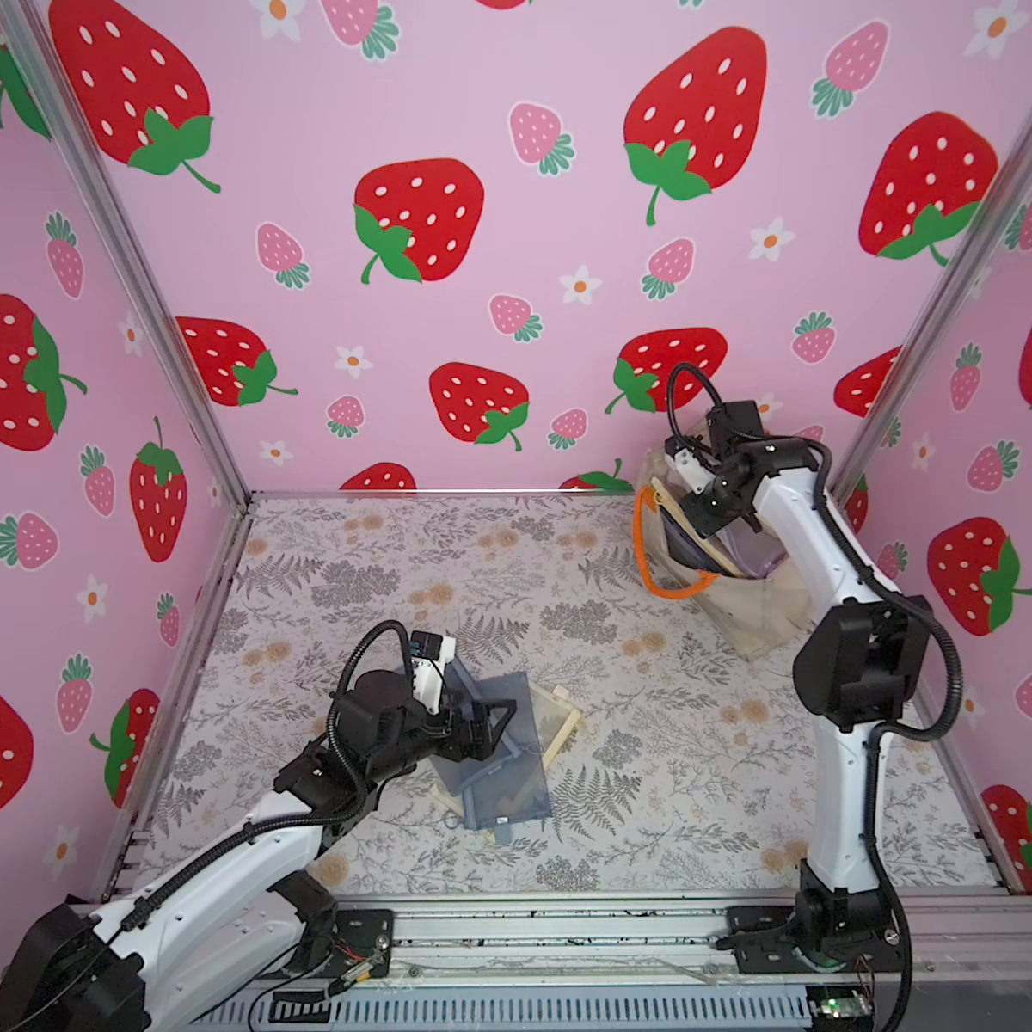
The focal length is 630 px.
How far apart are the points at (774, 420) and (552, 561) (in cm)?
48.1
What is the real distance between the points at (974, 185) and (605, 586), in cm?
76.7
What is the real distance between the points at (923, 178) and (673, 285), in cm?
34.2
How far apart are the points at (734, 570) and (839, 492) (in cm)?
48.4
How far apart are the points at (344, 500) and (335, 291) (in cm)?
41.4
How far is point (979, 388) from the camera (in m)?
0.909
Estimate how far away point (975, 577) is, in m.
0.904
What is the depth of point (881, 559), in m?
1.144
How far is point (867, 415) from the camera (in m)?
1.137
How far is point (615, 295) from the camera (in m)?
0.969
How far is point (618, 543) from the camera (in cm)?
116.7
